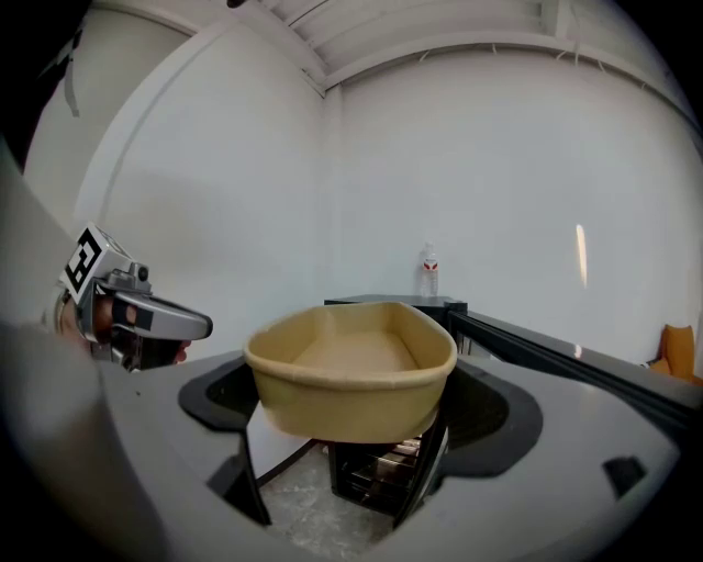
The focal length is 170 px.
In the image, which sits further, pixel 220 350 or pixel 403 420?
pixel 220 350

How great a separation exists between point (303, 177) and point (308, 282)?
61.8 centimetres

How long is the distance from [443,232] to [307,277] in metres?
0.715

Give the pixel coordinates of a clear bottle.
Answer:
(428, 271)

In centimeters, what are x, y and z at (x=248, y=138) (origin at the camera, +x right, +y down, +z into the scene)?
(-47.4, -63.5, 55.2)

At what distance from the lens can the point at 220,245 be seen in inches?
20.00

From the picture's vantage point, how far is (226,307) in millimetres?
525

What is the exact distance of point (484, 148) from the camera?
0.537 m

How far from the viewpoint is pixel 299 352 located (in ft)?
0.462

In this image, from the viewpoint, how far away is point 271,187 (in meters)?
0.691

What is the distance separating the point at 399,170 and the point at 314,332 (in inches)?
34.80

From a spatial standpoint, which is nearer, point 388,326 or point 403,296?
point 388,326

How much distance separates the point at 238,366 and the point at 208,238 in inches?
24.76

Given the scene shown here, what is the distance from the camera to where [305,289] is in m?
0.882

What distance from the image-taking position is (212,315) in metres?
0.477

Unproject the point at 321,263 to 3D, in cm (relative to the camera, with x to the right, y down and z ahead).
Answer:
(-17.2, -7.4, 90.5)

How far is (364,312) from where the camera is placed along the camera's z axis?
0.197m

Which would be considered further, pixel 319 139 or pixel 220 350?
pixel 319 139
